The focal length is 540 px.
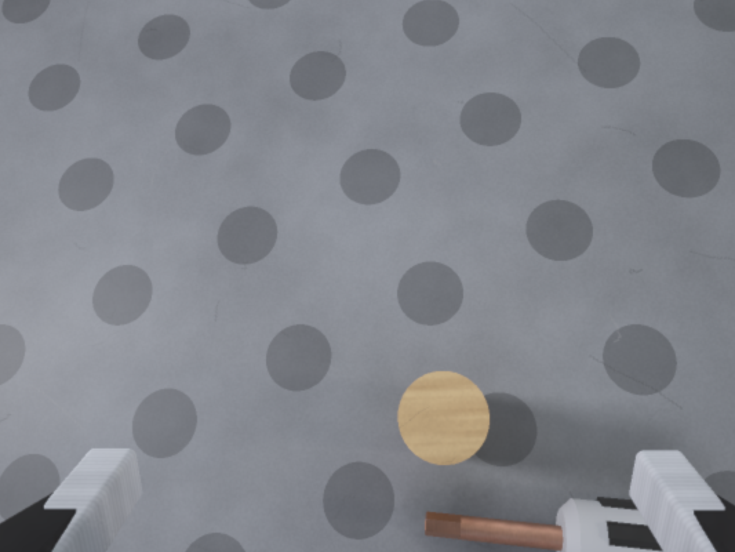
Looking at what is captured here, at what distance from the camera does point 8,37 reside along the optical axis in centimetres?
24.2

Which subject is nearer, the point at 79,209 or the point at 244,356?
the point at 244,356

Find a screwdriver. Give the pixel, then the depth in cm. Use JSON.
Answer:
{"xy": [585, 544], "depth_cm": 13.5}

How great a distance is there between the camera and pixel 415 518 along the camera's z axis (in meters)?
0.163

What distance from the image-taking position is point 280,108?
212 mm

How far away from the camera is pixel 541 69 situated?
0.660ft

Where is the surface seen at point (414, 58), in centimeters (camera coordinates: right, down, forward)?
(1.8, -8.5, 21.0)

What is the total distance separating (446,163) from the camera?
0.642ft

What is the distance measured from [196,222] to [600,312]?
0.146 metres

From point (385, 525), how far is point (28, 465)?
4.79 inches

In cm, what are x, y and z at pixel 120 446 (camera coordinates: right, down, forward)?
(-8.2, 5.7, 18.3)

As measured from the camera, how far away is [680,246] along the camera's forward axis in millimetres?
175

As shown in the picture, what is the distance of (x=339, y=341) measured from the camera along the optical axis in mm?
182

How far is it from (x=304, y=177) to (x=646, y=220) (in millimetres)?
122

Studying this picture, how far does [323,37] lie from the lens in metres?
0.219

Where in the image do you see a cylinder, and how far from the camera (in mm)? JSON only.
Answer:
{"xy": [443, 417], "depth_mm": 118}

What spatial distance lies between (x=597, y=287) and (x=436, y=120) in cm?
8.4
